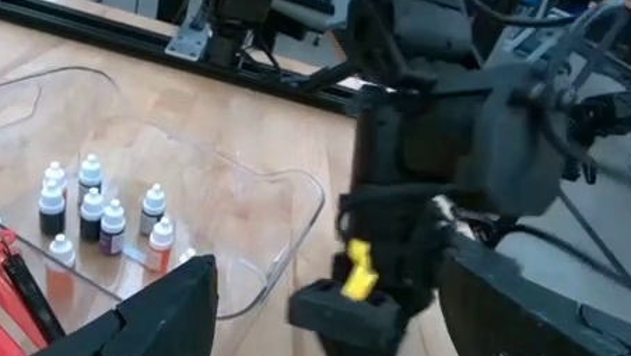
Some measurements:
Query: Which is further into the scene, point (557, 157) or point (551, 325)?
Result: point (557, 157)
Query: Need to know the nearer one: point (391, 292) or point (406, 351).
Result: point (391, 292)
Query: Could you work out the distance between point (557, 157) and point (277, 314) in cm? Leave out the unit.
Result: 23.6
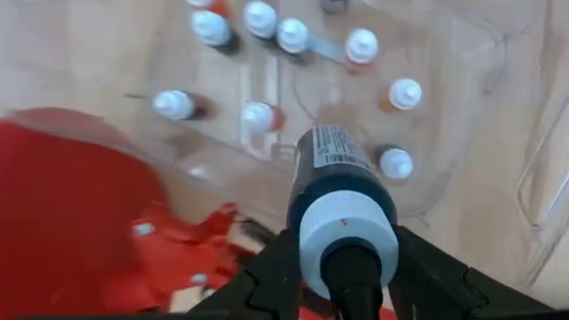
Query: Which is further into the scene, point (518, 260) or point (45, 306)?
Result: point (518, 260)
Query: Need to know the nearer one: point (229, 217) or point (331, 87).
Result: point (229, 217)
Query: Could you work out the distance between point (295, 85) and point (188, 6) in cm? Leave out the unit.
Result: 9.1
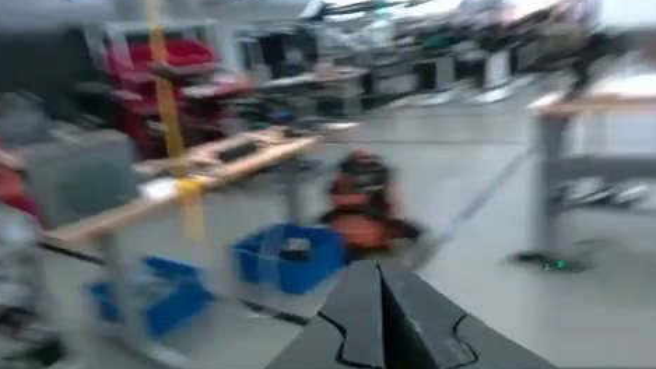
Query: Which is further into the scene, point (343, 16) or point (444, 221)?
Result: point (343, 16)
Query: Need to know the nearer one: point (437, 333) or point (297, 55).
Result: point (437, 333)
Query: Could you work out the distance between point (444, 221) and point (437, 333) in cm? Leave out the unit.
Result: 299.8
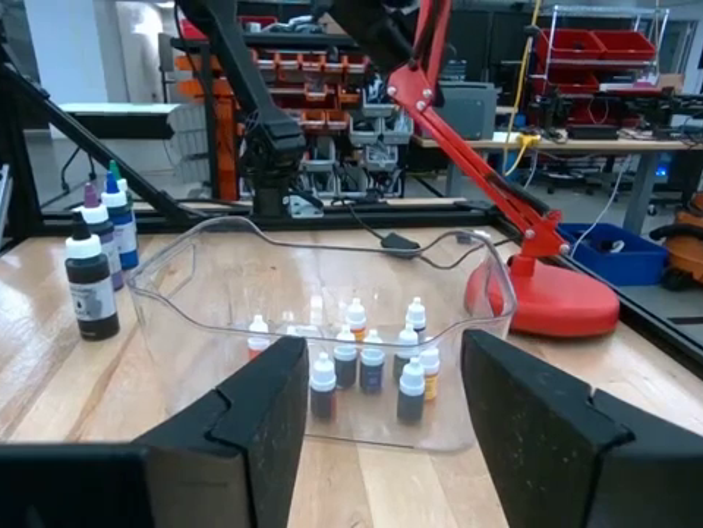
Query: Which is further into the scene, point (328, 101) or point (416, 59)?
Result: point (328, 101)
Query: Need to know the nearer one: point (473, 93) or point (79, 351).
Result: point (79, 351)
Query: Could you work out the distance between point (399, 361) and point (79, 351) in cm? Leave out the unit.
Result: 30.6
